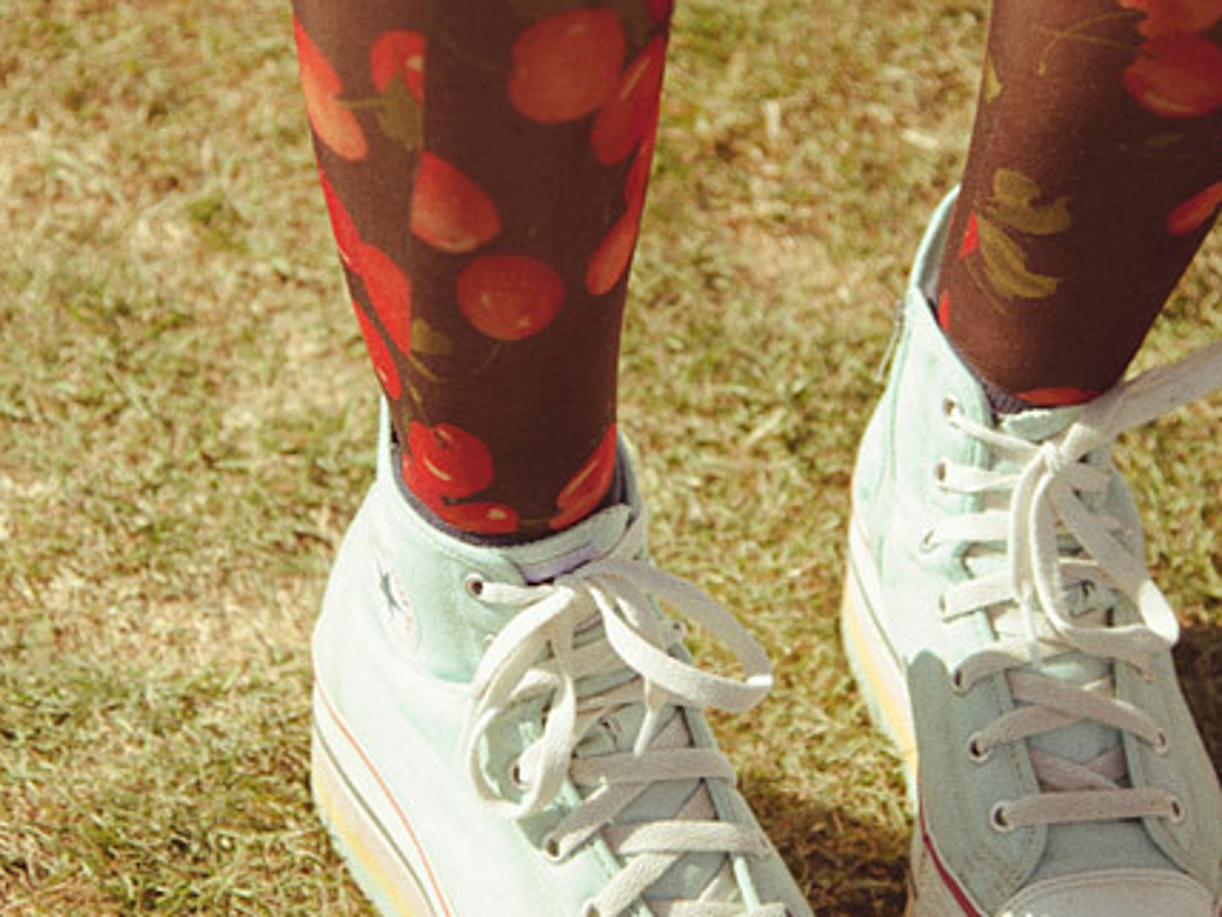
the shoe tongue seen at (1080, 738) distance from the mint green sneaker seen at (1034, 747) - 0.015 meters.
